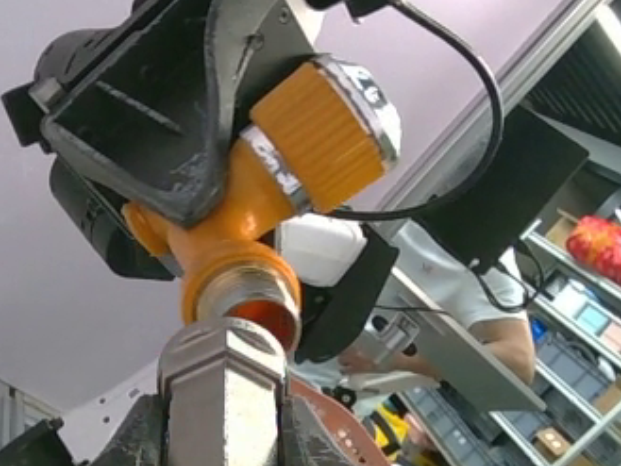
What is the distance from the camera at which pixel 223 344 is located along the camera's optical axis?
132 mm

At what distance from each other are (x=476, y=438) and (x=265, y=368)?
4.146 m

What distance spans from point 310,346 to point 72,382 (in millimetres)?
420

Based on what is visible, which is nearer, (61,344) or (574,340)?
(61,344)

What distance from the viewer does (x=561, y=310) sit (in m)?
4.175

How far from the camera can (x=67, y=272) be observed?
0.815 meters

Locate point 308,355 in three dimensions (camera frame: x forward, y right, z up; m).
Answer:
(0.593, -0.002, -0.100)

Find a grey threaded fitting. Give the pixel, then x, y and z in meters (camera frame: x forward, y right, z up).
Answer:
(225,463), at (0.106, -0.013, -0.034)

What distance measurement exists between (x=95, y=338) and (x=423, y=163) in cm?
44.5

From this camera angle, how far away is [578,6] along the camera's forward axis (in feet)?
2.849

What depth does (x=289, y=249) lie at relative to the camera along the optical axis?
0.518m

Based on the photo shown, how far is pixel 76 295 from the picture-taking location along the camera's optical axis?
0.829 meters

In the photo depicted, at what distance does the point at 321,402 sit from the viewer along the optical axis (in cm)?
117.0

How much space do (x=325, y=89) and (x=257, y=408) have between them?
10.0cm

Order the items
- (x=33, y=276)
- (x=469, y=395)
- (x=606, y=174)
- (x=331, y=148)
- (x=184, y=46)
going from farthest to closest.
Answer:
(x=606, y=174), (x=469, y=395), (x=33, y=276), (x=184, y=46), (x=331, y=148)

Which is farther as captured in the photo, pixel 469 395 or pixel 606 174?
pixel 606 174

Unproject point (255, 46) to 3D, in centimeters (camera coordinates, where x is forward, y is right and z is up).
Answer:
(25.8, -1.9, 6.3)

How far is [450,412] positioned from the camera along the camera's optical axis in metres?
4.208
